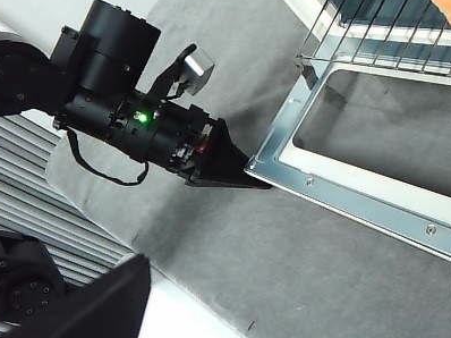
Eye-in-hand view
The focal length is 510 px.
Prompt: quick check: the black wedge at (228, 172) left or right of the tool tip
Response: left

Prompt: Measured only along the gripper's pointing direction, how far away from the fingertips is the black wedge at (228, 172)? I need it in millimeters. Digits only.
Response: 349

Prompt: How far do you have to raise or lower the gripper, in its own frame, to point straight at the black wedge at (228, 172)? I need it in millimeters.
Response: down by 132

